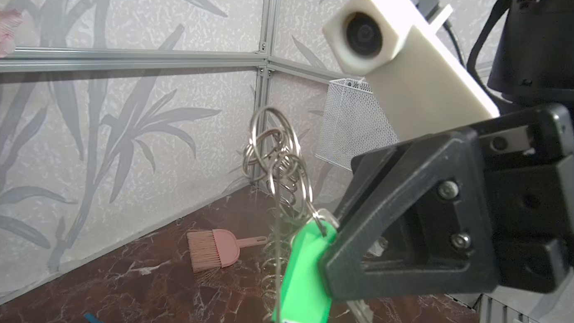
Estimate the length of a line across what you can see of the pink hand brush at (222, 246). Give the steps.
Actual size ≈ 19.2 cm
Endpoints: (190, 252), (266, 238)
Apparent size = √((266 - 190)² + (252 - 238)²) = 77 px
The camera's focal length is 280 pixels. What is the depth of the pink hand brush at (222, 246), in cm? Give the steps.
Depth = focal length × actual size / apparent size = 280 × 19.2 / 77 = 69.8 cm
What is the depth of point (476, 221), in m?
0.118
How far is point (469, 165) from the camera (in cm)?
11.7
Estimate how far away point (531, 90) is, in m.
0.150
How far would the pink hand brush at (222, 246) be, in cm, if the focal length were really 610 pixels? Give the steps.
Depth = focal length × actual size / apparent size = 610 × 19.2 / 77 = 152.1 cm
